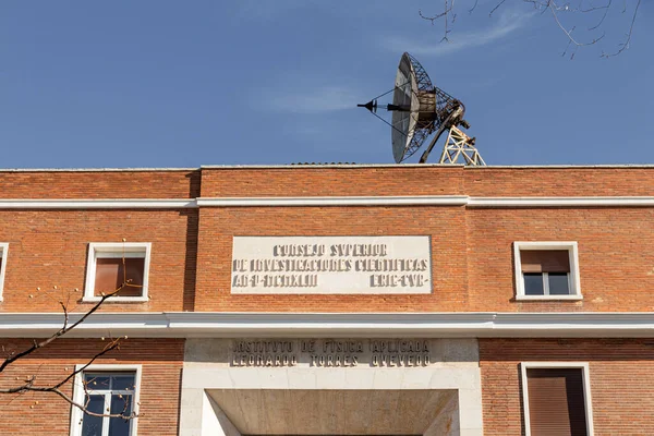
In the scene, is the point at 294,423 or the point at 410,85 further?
the point at 410,85

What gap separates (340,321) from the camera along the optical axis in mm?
19781

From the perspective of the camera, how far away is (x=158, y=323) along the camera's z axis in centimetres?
2011

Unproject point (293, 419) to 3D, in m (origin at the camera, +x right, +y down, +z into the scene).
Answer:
(-0.73, 4.42, 21.03)

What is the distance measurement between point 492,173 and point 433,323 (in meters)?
3.96

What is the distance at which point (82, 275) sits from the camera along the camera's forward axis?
2105cm

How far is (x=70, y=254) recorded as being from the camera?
21.2 m

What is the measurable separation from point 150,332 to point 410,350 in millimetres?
5459

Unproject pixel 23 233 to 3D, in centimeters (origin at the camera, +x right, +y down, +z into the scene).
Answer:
(-681, 35, 2147)

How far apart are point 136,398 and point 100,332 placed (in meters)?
1.60

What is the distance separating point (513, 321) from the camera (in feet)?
65.0

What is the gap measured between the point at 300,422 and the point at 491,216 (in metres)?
6.22

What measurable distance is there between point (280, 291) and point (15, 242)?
612cm

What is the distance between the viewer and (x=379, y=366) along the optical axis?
65.0 ft

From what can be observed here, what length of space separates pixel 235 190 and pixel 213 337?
337 cm

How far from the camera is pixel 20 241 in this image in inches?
843

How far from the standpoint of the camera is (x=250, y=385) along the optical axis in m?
19.8

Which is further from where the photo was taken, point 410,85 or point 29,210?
point 410,85

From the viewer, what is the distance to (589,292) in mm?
20469

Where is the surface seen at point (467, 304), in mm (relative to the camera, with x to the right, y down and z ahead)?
(2954, 1827, 20188)
